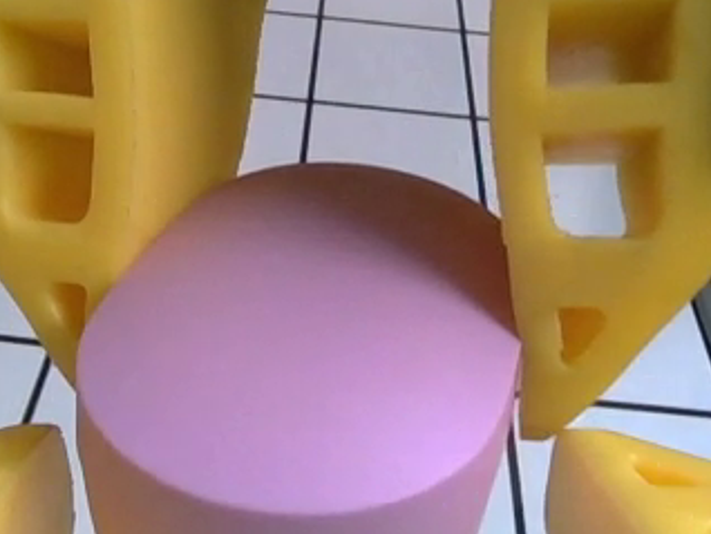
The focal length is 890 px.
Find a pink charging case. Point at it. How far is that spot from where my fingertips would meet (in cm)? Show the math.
Where the fingertips would meet: pixel (308, 472), depth ≈ 9.4 cm
Pink charging case: pixel (300, 436), depth ≈ 7.2 cm
Forward = object depth - fingertip depth = 7.2 - 9.4 = -2.2 cm
Right of the fingertips ≈ -0.1 cm
Down from the fingertips ≈ -1.1 cm
Distance = √(forward² + right² + down²) = √((-2.2)² + (-0.1)² + (-1.1)²) = 2.5 cm
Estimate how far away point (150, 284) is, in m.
0.088
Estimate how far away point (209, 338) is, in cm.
8.1
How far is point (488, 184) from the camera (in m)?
0.493
